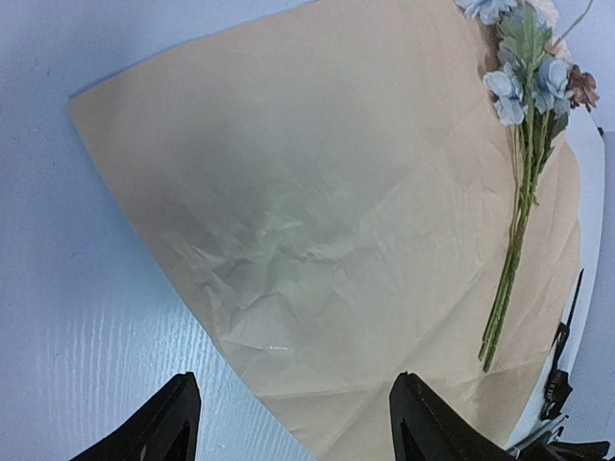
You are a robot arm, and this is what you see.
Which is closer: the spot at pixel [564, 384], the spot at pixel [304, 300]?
spot at pixel [304, 300]
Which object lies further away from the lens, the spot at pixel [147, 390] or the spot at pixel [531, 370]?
spot at pixel [531, 370]
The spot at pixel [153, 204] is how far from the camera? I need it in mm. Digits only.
152
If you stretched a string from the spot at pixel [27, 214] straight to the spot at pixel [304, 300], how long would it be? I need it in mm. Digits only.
161
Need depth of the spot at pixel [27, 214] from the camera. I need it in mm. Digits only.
123
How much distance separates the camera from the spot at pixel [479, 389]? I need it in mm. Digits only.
308
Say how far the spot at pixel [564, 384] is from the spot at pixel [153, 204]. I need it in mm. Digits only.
738
